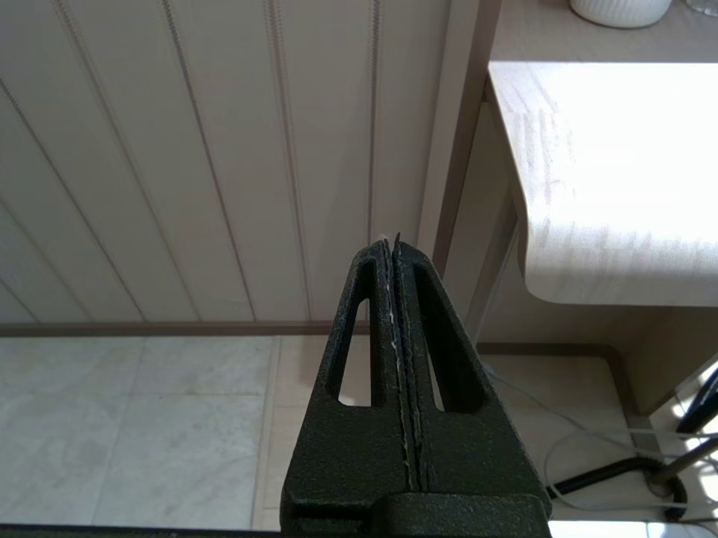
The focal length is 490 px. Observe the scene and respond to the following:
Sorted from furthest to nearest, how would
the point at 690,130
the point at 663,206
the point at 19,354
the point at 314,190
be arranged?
the point at 19,354 > the point at 314,190 > the point at 690,130 > the point at 663,206

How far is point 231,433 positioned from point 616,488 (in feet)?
2.340

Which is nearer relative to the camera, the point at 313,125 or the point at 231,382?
the point at 313,125

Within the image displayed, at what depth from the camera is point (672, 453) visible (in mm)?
917

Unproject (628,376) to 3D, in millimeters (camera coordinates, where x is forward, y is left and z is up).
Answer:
(1017, -553, -221)

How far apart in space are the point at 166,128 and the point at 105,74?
3.73 inches

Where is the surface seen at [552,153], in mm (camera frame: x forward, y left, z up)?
(344, -133, 80)

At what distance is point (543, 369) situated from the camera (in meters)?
1.030

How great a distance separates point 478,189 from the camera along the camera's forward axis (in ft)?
1.746

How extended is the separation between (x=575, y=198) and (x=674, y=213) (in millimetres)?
61

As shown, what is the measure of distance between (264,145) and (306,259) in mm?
246

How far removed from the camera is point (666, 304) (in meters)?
0.333

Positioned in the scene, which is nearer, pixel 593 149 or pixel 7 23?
pixel 593 149

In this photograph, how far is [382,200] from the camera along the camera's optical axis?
766 millimetres

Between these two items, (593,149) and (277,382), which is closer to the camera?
(593,149)

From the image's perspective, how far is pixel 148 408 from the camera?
941 millimetres

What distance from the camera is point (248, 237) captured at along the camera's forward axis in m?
0.828

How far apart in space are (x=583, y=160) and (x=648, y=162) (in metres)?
0.044

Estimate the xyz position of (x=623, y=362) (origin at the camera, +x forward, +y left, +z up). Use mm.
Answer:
(1029, -549, -196)

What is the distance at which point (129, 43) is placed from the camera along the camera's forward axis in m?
0.577

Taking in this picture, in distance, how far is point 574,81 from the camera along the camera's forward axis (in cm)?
40.3

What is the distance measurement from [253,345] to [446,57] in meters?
0.693

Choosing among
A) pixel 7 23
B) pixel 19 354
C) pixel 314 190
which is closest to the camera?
pixel 7 23
